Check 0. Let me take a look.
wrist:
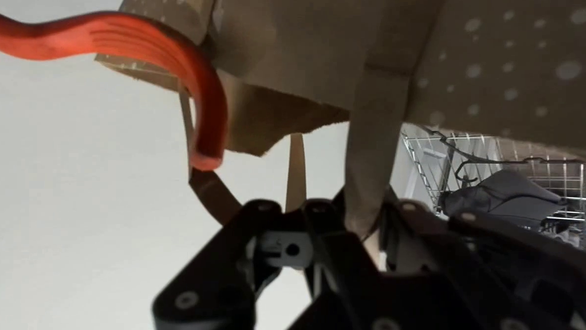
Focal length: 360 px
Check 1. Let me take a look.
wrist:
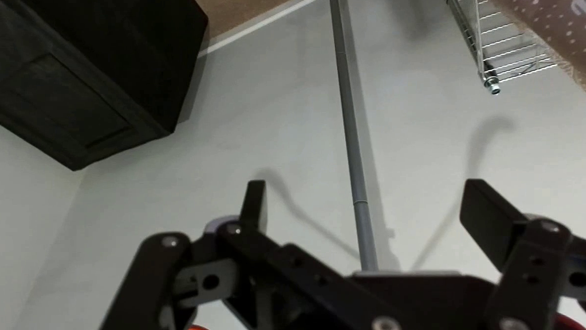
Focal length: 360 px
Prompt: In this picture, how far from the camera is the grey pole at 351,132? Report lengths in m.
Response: It's about 0.785 m away.

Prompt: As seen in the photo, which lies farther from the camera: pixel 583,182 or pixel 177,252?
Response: Pixel 583,182, it's more distant.

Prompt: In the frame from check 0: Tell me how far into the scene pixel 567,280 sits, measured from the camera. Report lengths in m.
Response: Depth: 0.096 m.

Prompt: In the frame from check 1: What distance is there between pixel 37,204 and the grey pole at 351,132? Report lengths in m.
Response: It comes to 1.303 m.

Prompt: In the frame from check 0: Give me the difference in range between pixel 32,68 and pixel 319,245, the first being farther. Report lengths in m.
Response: Pixel 32,68 is farther by 0.313 m.

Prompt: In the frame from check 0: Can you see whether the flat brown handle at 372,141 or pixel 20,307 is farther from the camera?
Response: Pixel 20,307 is further away.

